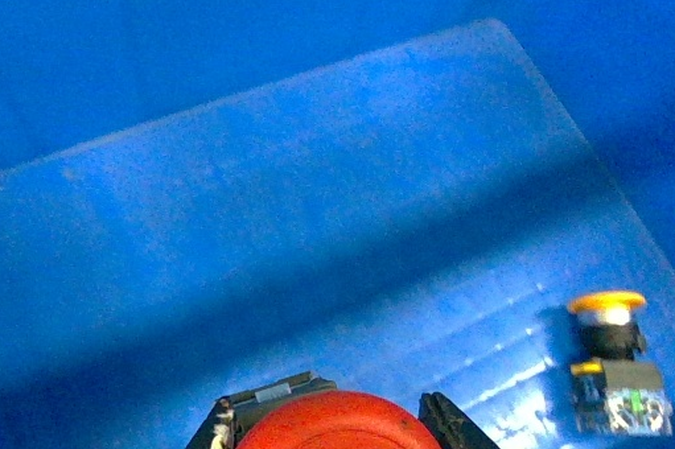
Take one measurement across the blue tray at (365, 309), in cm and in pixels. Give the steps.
True size ~ 39.5 cm
Opposite edges: (6, 422), (640, 223)
Size in the image = sqrt((640 - 6)**2 + (422 - 223)**2) = 664 px
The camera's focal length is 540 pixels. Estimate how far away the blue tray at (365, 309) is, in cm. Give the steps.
Depth = focal length * true size / size in the image = 540 * 39.5 / 664 = 32.1 cm
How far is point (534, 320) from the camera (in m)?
0.315
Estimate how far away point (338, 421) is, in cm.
7.8
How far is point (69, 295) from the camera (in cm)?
28.9
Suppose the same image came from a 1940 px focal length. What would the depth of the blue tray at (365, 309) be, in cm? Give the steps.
Depth = focal length * true size / size in the image = 1940 * 39.5 / 664 = 115.4 cm
